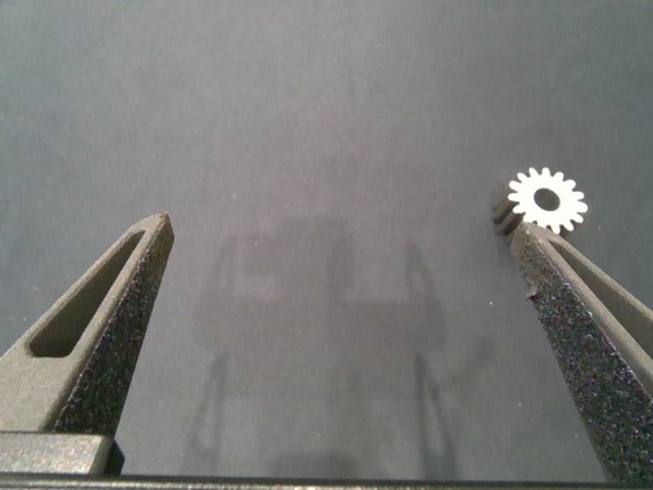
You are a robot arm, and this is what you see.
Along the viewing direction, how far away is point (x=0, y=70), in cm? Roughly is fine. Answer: Depth: 30 centimetres.
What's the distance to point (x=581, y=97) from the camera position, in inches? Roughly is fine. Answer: Looks like 12 inches.
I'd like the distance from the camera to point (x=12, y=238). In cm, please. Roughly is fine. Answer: Roughly 25 centimetres.
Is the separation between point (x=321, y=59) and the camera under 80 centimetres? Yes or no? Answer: yes
